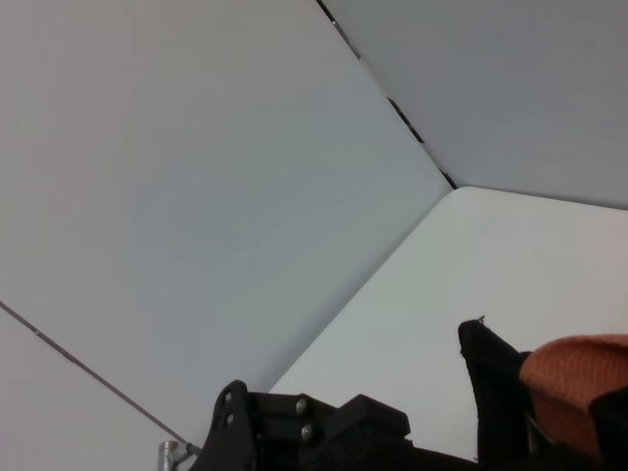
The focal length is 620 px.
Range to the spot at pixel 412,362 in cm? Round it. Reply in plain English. The spot at pixel 412,362 has a depth from the camera of 54 cm.
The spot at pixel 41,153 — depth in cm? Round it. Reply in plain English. Measured from the camera, the spot at pixel 41,153 is 56 cm away.
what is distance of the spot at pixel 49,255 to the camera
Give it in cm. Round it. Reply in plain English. The z-distance from the camera to the spot at pixel 49,255 is 58 cm.
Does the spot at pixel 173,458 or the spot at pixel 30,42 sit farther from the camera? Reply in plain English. Ranking the spot at pixel 173,458 and the spot at pixel 30,42 by depth, the farther comes out as the spot at pixel 173,458.
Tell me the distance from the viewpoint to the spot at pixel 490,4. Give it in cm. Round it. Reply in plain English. The z-distance from the camera to the spot at pixel 490,4 is 46 cm.
